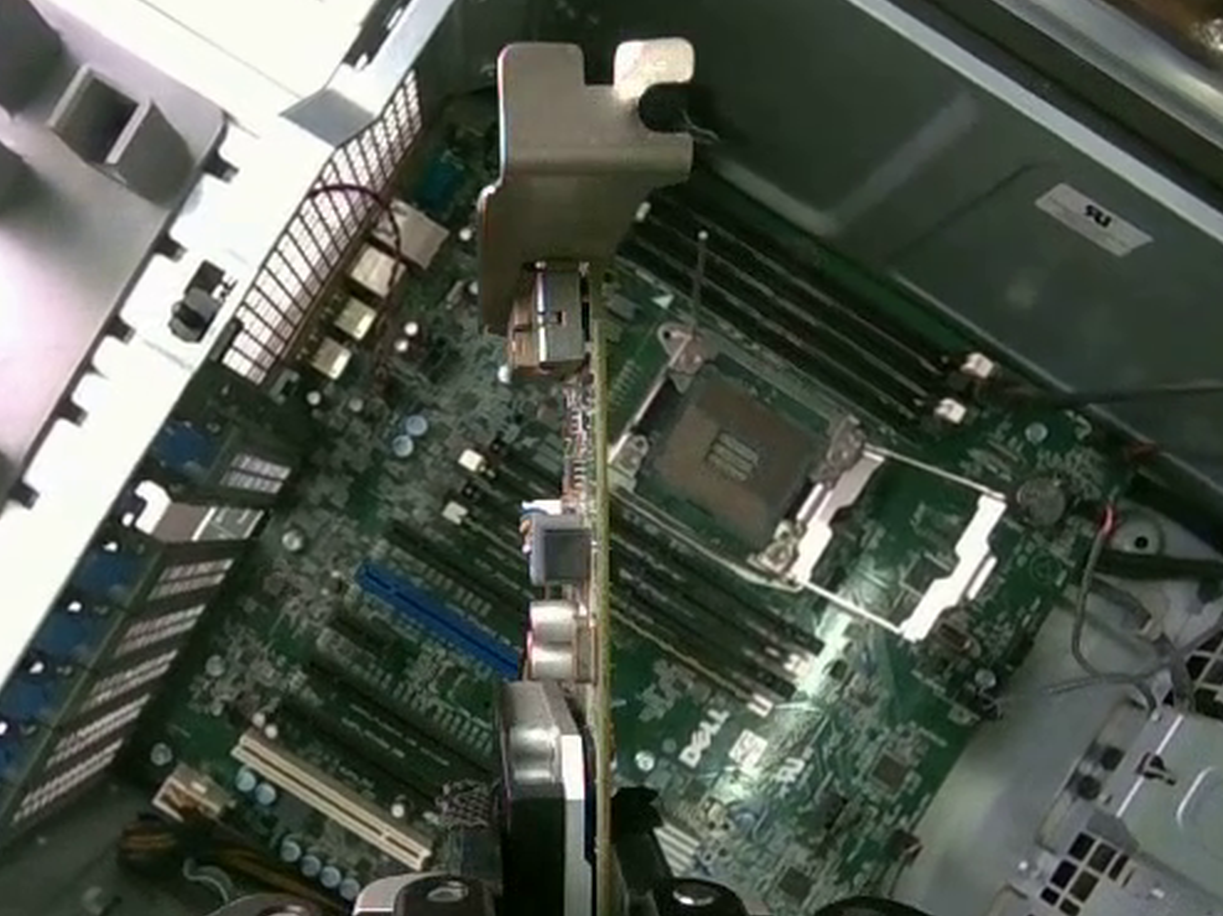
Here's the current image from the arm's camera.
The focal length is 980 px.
[request] How wide do my fingers need to spread to hold the processor chip seen at 736,456 in centimetres?
[reply] 5.5 centimetres.
[request] Range to the motherboard in centimetres?
[reply] 38.7 centimetres.
[request] Estimate the distance from the camera to the processor chip seen at 736,456. Measure in centimetres.
[reply] 38.5 centimetres.
